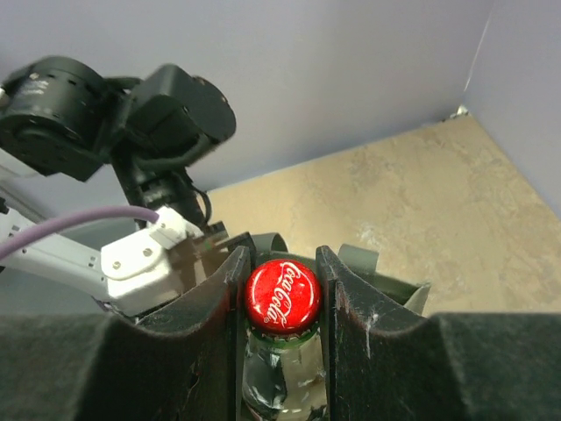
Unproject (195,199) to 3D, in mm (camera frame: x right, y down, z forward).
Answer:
(-83, -14, 314)

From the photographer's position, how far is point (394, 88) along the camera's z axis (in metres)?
0.76

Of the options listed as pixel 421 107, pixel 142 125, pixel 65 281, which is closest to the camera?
pixel 142 125

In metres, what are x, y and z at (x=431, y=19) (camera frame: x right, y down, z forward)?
(0.276, -0.370, 0.645)

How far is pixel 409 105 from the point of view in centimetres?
80.7

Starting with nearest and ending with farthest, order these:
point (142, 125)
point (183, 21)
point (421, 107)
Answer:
point (142, 125) < point (183, 21) < point (421, 107)

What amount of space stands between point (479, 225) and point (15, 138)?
70.9 cm

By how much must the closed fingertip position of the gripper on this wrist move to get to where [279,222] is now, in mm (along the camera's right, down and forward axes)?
(-14, 0, 593)

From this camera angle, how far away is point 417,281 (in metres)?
0.62

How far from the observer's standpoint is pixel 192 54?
0.59m

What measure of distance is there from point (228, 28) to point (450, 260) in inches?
22.30

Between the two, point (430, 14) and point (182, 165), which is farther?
point (430, 14)

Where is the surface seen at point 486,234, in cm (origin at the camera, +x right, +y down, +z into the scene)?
(38.0, 3.7, 64.9)

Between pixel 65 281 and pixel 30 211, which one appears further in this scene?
pixel 30 211

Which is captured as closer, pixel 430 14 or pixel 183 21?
pixel 183 21

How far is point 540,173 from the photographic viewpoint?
663mm

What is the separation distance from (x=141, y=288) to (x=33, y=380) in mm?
197

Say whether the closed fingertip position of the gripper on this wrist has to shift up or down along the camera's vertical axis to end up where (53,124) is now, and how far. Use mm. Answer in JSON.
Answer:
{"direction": "up", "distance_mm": 79}

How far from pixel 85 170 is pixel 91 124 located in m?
0.04

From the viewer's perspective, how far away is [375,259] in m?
0.34

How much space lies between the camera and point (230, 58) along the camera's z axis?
2.002 ft

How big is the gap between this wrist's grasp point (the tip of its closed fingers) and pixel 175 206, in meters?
0.17

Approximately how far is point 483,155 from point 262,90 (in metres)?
0.50

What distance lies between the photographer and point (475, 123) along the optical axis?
31.45 inches

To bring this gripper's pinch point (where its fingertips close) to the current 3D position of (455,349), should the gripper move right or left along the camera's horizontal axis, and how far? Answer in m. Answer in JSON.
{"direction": "right", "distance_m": 0.018}

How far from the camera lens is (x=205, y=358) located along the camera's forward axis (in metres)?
0.06

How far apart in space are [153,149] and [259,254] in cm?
15.5
